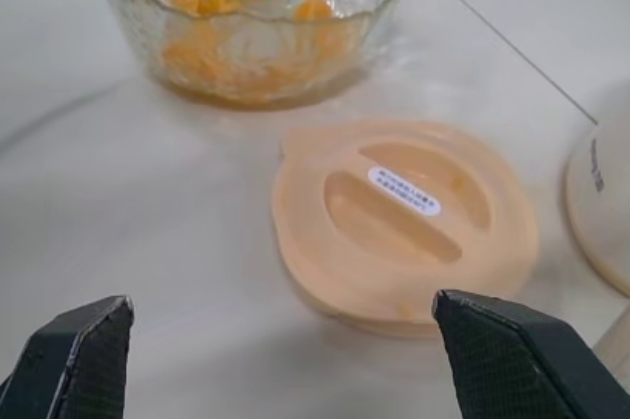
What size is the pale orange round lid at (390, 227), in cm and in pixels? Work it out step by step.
Actual size ≈ 12.2 cm
Edge pixels: (276, 227), (536, 227)
Size in pixels = 536 - 276 = 260 px
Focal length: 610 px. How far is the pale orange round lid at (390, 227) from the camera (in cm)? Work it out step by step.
Distance = focal length × actual size / size in pixels = 610 × 12.2 / 260 = 28.6 cm
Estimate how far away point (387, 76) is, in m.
0.375
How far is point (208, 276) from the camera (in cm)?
28.7
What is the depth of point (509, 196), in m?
0.293
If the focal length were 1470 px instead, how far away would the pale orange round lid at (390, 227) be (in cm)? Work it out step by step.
Distance = focal length × actual size / size in pixels = 1470 × 12.2 / 260 = 69.0 cm
